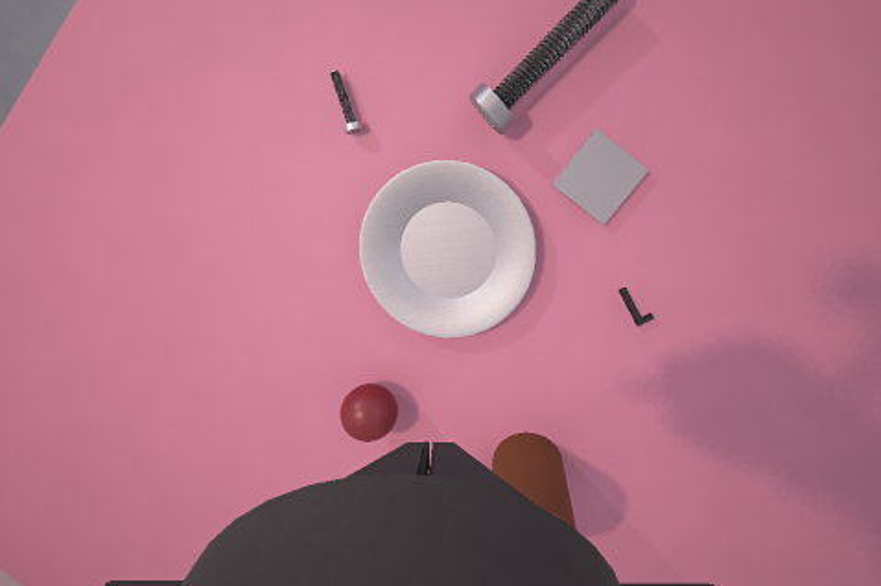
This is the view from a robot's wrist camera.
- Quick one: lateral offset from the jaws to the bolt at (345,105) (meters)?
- left: 0.086 m
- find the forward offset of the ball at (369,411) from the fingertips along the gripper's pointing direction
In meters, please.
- 0.195 m
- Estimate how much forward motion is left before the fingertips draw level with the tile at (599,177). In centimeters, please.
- 24.1 cm
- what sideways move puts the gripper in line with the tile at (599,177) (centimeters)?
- right: 11.4 cm
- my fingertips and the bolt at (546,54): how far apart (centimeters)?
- 28.4 cm
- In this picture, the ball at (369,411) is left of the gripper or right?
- left
